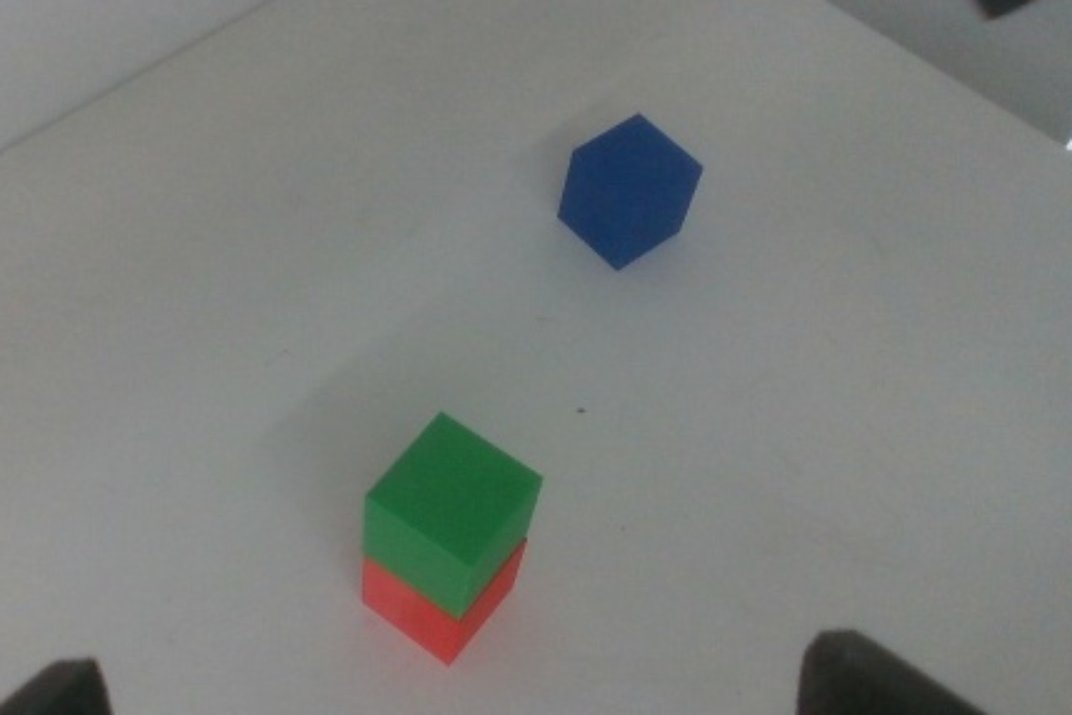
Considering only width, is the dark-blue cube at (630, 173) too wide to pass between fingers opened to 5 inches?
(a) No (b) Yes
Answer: (a)
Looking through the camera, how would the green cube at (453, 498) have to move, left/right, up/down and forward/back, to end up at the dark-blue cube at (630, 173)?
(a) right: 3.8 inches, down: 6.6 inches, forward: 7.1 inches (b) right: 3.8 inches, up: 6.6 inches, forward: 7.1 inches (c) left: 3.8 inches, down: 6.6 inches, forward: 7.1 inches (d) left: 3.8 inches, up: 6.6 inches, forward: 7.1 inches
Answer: (b)
